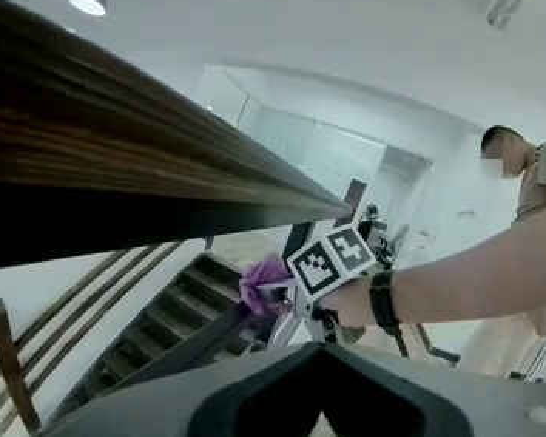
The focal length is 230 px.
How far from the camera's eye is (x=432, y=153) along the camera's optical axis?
2986 millimetres

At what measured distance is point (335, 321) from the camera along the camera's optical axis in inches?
10.97

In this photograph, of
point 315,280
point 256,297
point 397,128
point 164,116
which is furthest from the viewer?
point 397,128

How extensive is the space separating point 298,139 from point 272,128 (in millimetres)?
563

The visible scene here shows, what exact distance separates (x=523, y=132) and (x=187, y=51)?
370.5 centimetres

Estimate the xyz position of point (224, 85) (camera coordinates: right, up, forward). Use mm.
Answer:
(-822, 2105, 3487)

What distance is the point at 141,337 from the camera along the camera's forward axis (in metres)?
1.800

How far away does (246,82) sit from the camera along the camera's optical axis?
355.6cm

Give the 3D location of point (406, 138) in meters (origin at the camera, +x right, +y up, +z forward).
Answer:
(2.012, 1.274, 3.114)

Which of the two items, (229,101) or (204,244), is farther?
(229,101)

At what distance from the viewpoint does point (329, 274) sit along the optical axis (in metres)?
0.261

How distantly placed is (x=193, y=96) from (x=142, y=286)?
2358mm

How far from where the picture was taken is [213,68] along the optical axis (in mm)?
2877

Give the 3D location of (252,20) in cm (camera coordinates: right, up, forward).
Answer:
(-31.3, 220.3, 220.1)

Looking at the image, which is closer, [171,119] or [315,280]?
[171,119]

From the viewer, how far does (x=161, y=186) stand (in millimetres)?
119

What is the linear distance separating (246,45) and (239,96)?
1.672m

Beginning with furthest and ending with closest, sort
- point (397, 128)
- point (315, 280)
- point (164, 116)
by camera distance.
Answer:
point (397, 128)
point (315, 280)
point (164, 116)

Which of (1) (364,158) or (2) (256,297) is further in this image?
(1) (364,158)

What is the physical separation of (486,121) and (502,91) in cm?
37.4

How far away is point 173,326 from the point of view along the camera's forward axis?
187.7cm

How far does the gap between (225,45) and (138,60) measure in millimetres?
1958

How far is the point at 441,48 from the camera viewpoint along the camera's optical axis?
4.925 ft
